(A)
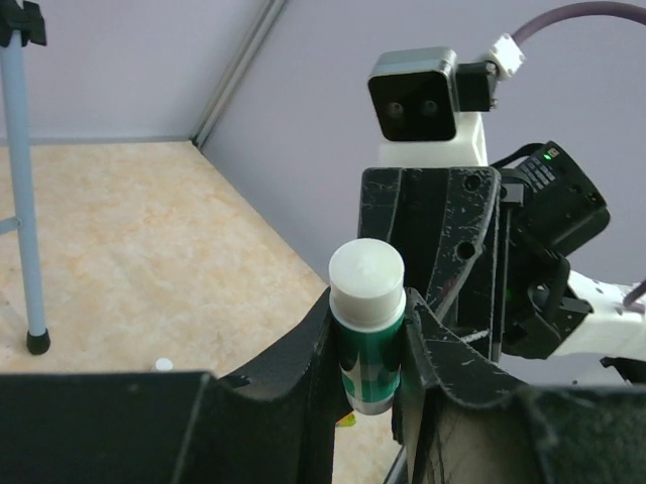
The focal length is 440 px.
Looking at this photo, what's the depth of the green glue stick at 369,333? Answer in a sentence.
Along the camera's viewing axis, the green glue stick at 369,333 is 11.0 centimetres out.
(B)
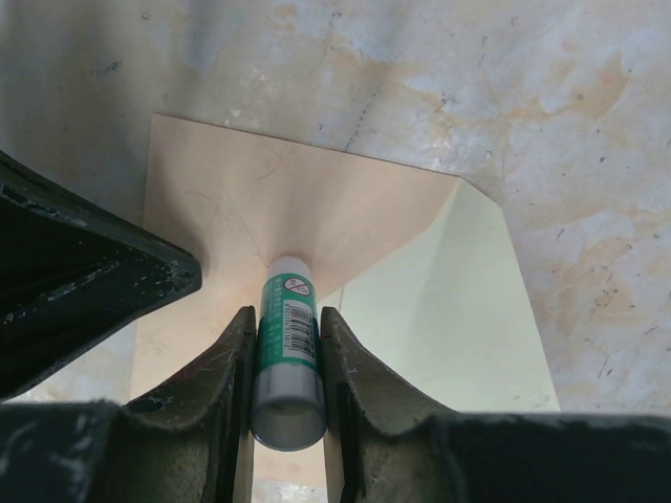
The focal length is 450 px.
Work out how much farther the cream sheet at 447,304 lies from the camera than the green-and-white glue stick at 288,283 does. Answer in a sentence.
Compared with the green-and-white glue stick at 288,283, the cream sheet at 447,304 is farther from the lens by 3.2 centimetres.
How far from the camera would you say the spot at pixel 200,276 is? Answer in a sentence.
The distance between the camera and the spot at pixel 200,276 comes out to 16.9 centimetres.
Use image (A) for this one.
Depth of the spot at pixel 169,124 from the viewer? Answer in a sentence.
The spot at pixel 169,124 is at a depth of 92.0 centimetres.
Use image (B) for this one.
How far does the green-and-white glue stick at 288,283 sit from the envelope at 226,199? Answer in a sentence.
The distance separating the envelope at 226,199 and the green-and-white glue stick at 288,283 is roughly 4.1 centimetres.
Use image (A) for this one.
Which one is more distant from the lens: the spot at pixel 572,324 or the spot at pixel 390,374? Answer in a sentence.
Comparing the spot at pixel 572,324 with the spot at pixel 390,374, the object at greater depth is the spot at pixel 572,324.
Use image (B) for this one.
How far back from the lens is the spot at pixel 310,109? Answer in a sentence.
The spot at pixel 310,109 is at a depth of 15.6 centimetres.
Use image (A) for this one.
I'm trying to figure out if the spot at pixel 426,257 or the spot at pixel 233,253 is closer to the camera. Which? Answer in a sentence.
Between the spot at pixel 426,257 and the spot at pixel 233,253, the one closer to the camera is the spot at pixel 426,257.
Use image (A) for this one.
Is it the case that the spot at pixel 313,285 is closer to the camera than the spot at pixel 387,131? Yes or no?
no
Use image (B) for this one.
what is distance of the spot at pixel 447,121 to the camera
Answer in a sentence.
The spot at pixel 447,121 sits 16.0 centimetres from the camera.
